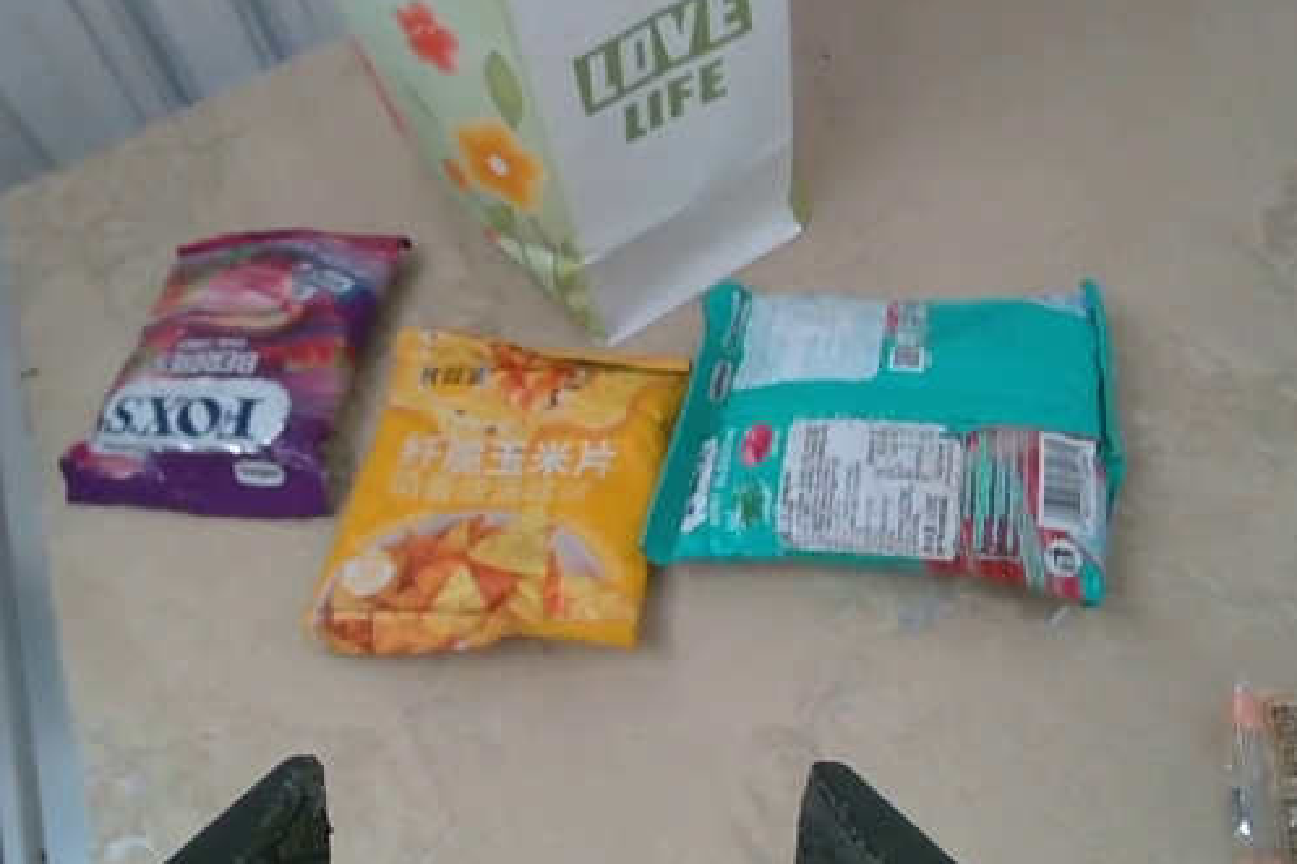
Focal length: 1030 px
### Dragging a cursor across the photo from the right edge to the left edge, which would it pass first, the teal packet at (857, 432) or the yellow-orange packet at (491, 523)?
the teal packet

### Slicing the image top to bottom at a point between the purple packet at (217, 413) and the yellow-orange packet at (491, 523), would the purple packet at (217, 413) be in the right or left half?
left

### Is it wrong to say that the purple packet at (217, 413) sits left of the teal packet at (857, 432) from the camera's point of view?
no

